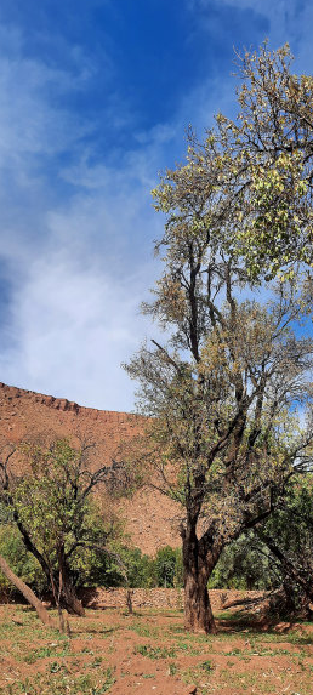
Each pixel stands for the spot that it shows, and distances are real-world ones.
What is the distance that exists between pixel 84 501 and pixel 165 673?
13608mm

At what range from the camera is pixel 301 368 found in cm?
1493

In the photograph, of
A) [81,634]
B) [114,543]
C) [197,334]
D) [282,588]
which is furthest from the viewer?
[114,543]

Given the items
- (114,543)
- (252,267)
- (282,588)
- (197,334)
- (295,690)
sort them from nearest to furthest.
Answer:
(295,690) < (252,267) < (197,334) < (282,588) < (114,543)

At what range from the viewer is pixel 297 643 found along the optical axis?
1305 centimetres

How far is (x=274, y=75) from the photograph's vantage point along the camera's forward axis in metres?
9.71

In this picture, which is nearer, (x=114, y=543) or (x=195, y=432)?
(x=195, y=432)

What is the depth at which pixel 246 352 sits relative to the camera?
47.9 ft

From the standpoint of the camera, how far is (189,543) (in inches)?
597

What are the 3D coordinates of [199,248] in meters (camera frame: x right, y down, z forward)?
(1.20, -2.77, 14.76)

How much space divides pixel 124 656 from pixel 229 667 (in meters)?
1.87

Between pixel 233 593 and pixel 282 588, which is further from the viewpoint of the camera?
pixel 233 593

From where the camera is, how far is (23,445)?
50.9 ft

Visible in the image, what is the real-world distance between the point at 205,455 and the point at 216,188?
24.5 feet

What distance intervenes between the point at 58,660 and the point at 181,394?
753 centimetres

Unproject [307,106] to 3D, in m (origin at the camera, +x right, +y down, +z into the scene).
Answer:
(2.66, -4.25, 9.34)

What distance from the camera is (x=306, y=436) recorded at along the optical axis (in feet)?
48.9

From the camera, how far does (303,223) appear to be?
9.58 metres

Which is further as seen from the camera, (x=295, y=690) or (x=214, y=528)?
(x=214, y=528)

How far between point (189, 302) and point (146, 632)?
9.36 m

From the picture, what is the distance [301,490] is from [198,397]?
5985mm

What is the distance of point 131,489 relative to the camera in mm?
17067

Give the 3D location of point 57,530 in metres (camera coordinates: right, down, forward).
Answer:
(-2.67, 4.95, 14.39)
